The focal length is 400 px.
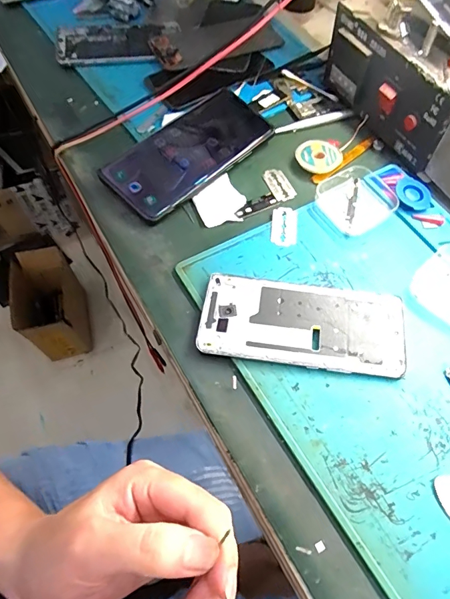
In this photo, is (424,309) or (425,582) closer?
(425,582)

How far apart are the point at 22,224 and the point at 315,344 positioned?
3.947 ft

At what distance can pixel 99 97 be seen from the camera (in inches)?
18.70

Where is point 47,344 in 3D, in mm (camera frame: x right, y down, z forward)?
(-434, 117, 1032)

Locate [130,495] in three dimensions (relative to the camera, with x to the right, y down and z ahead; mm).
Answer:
(-49, 103, 206)

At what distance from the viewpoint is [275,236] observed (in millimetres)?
358

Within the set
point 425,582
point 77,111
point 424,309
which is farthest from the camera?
point 77,111

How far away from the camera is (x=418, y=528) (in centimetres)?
23.1

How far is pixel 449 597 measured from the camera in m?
0.210

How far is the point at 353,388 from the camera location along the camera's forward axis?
0.282 meters

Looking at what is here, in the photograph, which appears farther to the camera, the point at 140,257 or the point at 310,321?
the point at 140,257

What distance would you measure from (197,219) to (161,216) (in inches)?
1.26

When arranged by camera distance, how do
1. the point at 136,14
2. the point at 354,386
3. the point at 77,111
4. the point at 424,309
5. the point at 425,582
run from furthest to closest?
1. the point at 136,14
2. the point at 77,111
3. the point at 424,309
4. the point at 354,386
5. the point at 425,582

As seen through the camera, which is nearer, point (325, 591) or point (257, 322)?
point (325, 591)

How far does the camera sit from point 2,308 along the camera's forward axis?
3.914 feet

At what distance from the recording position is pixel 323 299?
31.7 cm

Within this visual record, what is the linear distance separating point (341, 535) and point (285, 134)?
1.212ft

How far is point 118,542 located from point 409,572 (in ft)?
0.574

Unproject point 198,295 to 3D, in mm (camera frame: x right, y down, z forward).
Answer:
(-20, -2, 326)

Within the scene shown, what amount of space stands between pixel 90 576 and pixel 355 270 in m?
0.280

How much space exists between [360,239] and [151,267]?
0.609 feet

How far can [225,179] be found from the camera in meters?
0.394

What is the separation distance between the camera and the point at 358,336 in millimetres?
296
